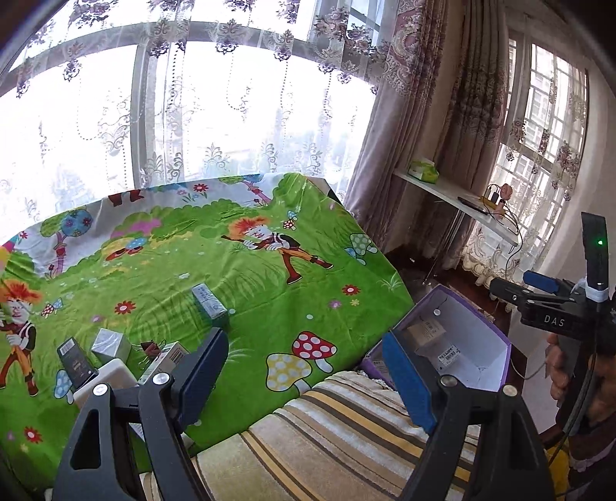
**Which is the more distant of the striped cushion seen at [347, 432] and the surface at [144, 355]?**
Of the striped cushion seen at [347, 432] and the surface at [144, 355], the one sitting further away is the surface at [144, 355].

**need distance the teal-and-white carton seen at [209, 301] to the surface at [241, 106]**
The distance of the teal-and-white carton seen at [209, 301] from the surface at [241, 106] is about 25.4 inches.

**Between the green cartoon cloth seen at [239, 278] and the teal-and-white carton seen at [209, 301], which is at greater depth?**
Of the green cartoon cloth seen at [239, 278] and the teal-and-white carton seen at [209, 301], the one sitting further away is the green cartoon cloth.

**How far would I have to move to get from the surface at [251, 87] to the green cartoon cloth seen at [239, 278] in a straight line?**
The distance from the surface at [251, 87] to the green cartoon cloth seen at [239, 278] is 24.7 inches.

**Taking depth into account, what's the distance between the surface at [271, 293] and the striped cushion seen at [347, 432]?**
In the real scene, the surface at [271, 293] and the striped cushion seen at [347, 432] are separated by 10.5 inches, point to point.

